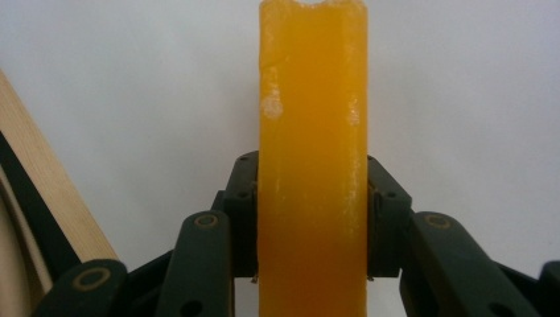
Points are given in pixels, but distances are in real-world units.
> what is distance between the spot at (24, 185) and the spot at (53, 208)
roughly 2.3 cm
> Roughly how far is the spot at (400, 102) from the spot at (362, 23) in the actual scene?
roughly 7.6 cm
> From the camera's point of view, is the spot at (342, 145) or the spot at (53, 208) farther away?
the spot at (53, 208)
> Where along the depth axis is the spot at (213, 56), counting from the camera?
roughly 15.0 cm
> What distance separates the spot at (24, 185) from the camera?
roughly 15.9 cm
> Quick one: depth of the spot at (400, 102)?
roughly 14.5 cm
